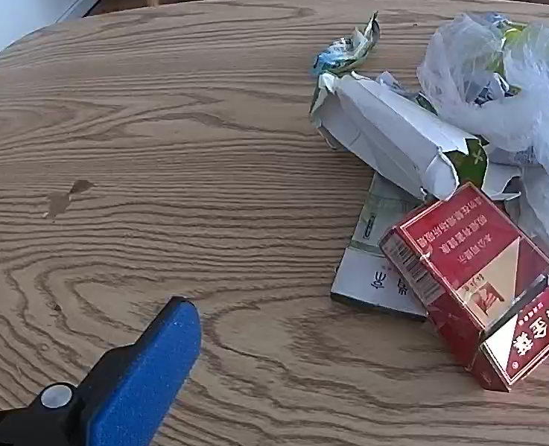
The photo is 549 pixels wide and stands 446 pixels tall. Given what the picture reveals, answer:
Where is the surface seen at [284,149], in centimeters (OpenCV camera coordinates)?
(0.7, -4.9, 30.4)

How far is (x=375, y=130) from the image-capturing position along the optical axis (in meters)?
0.224

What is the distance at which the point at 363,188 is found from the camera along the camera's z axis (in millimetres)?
273

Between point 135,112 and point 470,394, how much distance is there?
314 mm

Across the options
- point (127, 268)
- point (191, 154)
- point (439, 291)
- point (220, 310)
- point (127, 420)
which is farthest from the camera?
point (191, 154)

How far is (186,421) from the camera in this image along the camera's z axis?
0.673 ft

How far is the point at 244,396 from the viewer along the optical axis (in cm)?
20.8

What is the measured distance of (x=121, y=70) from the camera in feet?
1.331

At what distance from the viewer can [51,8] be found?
1349 mm

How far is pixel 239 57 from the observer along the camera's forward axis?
0.384m

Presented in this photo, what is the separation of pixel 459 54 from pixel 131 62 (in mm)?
315

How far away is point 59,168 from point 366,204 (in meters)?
0.239

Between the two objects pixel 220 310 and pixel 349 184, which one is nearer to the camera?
pixel 220 310

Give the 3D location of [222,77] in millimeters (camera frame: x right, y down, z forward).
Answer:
(-47, -119, 368)

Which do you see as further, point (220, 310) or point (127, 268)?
point (127, 268)

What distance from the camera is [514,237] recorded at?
19.6 centimetres

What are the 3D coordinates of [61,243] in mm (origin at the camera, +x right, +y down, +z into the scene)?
(-145, 17, 284)

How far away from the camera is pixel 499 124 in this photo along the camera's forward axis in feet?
0.667

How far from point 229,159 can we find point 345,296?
13.3 centimetres

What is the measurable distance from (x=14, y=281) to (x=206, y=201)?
0.481 ft

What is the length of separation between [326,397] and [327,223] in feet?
0.331

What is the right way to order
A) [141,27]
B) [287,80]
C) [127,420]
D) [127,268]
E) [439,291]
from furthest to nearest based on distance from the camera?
1. [141,27]
2. [287,80]
3. [127,268]
4. [439,291]
5. [127,420]

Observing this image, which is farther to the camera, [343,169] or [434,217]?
[343,169]
